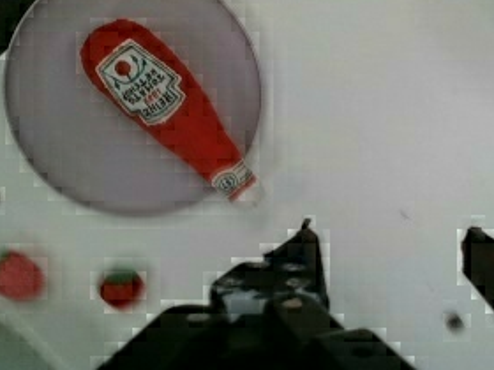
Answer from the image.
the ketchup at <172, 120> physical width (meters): 0.061
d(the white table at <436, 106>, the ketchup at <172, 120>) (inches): 10.0
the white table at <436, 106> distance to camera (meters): 0.533
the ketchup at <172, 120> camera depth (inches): 19.3
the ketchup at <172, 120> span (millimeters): 198
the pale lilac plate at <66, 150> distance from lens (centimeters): 52.8
